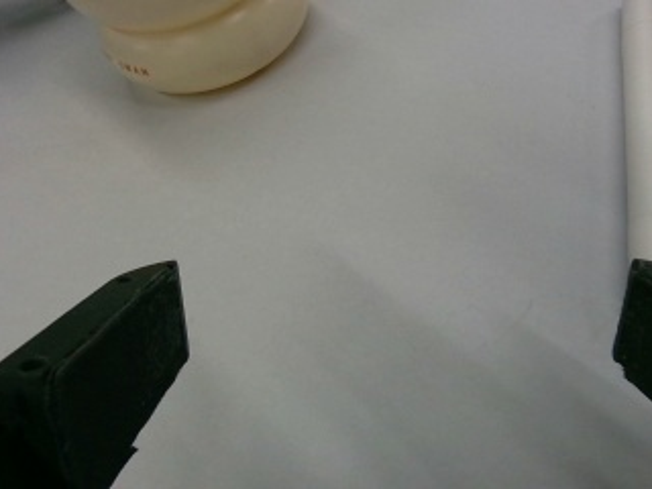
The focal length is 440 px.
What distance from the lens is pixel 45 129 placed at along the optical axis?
0.742 feet

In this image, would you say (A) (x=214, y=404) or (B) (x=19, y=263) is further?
(B) (x=19, y=263)

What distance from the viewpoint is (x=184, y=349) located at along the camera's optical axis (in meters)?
0.09

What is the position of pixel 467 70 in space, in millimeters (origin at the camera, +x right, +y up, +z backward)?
(60, 74, -183)

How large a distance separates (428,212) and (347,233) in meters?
0.03

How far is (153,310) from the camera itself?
79mm

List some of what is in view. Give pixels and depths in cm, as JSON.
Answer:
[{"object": "cream holder", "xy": [192, 49], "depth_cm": 18.7}]

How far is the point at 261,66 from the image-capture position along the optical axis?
203mm

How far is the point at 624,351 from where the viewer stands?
0.08m

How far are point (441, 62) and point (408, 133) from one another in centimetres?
4.4

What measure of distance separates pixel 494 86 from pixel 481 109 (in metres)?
0.01

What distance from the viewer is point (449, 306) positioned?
5.20 inches

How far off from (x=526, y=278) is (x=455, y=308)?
0.02 meters

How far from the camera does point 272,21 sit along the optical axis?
19.1cm

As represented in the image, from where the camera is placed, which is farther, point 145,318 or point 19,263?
point 19,263

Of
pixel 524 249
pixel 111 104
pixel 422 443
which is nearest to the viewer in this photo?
pixel 422 443

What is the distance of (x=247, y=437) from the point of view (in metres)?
0.13

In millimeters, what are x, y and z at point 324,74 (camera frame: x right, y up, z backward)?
(0, 77, -202)
